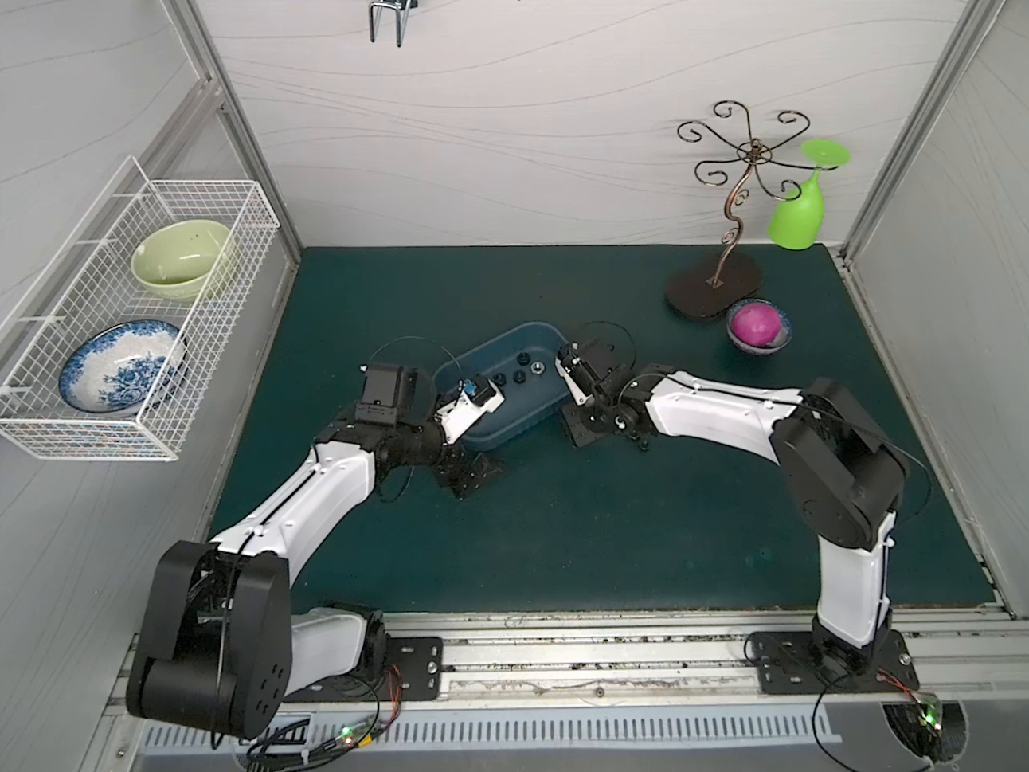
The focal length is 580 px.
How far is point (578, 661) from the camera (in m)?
0.769
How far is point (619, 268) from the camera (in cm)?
120.8
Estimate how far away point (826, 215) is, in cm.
98.4
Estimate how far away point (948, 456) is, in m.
0.994
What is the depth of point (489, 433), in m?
0.887
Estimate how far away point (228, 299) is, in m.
0.699
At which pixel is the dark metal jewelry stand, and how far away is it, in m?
(705, 293), 1.159 m
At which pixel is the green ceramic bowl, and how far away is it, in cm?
(175, 260), 72.9 cm
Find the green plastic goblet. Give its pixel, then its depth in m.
(795, 225), 0.973 m
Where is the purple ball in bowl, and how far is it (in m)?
(755, 325), 1.023 m
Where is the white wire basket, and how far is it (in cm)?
(116, 349), 65.0 cm
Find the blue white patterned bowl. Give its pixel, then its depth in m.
(120, 369), 0.654 m
